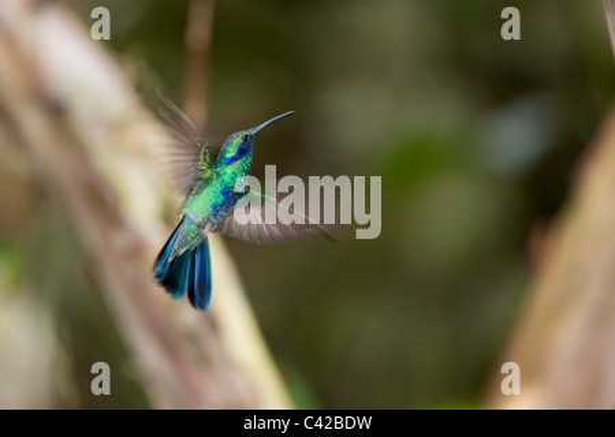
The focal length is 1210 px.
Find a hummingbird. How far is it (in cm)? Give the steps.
Position in the image: (213, 205)
Endpoints: (205, 309), (233, 134)
Size in the image = sqrt((233 - 205)^2 + (309 - 134)^2) = 177 px
Actual size ≈ 8.3 cm
Depth = focal length * actual size / size in the image = 1210 * 8.3 / 177 = 56.7 cm
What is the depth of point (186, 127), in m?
0.56
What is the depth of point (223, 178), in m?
0.57
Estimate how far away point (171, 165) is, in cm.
56.7
